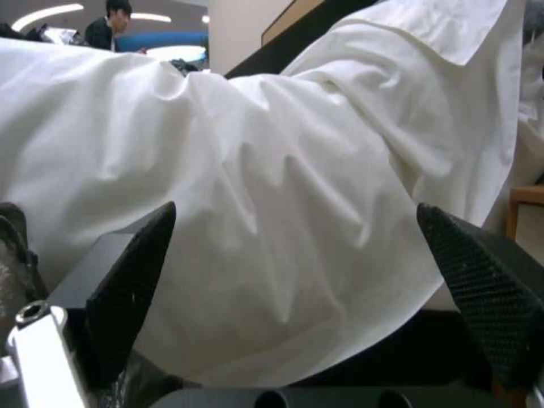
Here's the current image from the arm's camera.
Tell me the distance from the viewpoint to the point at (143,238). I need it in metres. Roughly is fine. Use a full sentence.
From where the picture was taken, the point at (143,238) is about 0.09 m away.
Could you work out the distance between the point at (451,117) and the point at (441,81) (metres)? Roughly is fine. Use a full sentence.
As the crow flies, the point at (451,117) to the point at (441,81) is 0.03 m.
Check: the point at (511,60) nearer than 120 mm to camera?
nope
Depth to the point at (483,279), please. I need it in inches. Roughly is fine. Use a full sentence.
The z-distance from the camera to the point at (483,279) is 3 in.
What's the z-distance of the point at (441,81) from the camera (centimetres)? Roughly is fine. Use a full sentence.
The camera is separated from the point at (441,81) by 28 cm.
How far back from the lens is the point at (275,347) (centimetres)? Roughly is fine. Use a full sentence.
The point at (275,347) has a depth from the camera of 26 cm.
